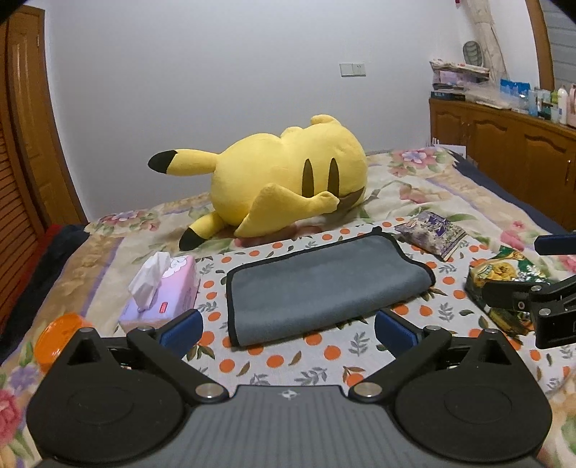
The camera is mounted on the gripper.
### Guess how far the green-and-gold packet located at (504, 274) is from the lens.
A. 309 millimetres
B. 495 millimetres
A

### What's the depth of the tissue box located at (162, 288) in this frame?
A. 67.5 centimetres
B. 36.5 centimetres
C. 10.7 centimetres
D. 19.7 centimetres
B

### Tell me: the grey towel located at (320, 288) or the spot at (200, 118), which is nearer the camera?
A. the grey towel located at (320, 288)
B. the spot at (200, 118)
A

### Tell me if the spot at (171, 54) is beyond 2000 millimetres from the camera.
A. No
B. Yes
A

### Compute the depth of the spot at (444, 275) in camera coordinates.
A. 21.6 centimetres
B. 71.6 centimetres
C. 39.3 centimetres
C

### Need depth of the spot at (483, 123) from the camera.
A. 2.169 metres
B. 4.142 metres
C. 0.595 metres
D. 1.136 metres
D

